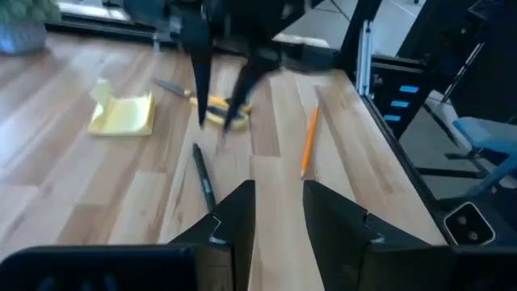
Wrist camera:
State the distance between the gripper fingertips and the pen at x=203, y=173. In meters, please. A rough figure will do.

0.23 m

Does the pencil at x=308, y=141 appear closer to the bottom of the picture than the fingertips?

no

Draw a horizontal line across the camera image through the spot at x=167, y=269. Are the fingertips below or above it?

above

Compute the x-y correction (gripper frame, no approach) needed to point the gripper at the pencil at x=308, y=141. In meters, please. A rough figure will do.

0.06 m right and 0.07 m down

